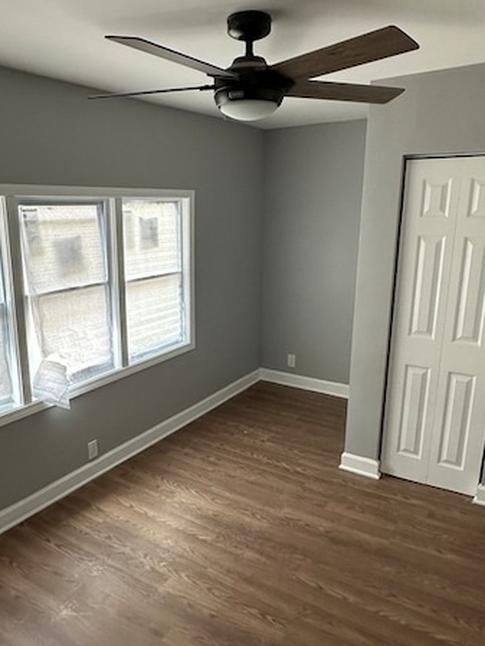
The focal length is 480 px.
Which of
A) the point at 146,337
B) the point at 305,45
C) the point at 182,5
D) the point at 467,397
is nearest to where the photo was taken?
the point at 182,5

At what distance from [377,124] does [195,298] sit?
1898 millimetres

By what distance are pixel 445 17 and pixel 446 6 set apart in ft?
0.44

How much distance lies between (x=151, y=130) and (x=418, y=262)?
6.63 ft

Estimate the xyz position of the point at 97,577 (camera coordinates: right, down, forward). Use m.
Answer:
(-0.74, 1.28, 2.38)

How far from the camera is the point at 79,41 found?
2.12 m

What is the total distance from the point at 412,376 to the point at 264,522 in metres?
1.34

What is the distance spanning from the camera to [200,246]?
4050mm

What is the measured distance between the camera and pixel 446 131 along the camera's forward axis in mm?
2822

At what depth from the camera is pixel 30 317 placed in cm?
276

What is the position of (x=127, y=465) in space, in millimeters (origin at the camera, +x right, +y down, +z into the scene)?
(-849, 1036, 3444)

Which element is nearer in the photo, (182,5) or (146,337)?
(182,5)

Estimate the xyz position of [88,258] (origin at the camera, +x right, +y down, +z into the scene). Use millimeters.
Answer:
(-1016, -420, 3085)

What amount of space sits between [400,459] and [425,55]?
2449mm

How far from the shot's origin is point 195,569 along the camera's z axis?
2.47 metres

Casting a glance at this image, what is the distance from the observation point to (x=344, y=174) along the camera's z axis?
4454 mm

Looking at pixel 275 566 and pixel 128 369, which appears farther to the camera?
pixel 128 369

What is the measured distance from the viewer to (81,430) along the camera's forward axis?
313 centimetres

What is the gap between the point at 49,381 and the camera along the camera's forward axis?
280 centimetres

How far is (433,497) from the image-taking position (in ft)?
10.4

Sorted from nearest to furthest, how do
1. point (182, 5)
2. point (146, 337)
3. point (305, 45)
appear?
1. point (182, 5)
2. point (305, 45)
3. point (146, 337)

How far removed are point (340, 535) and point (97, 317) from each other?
2.03m

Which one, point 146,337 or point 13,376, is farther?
point 146,337
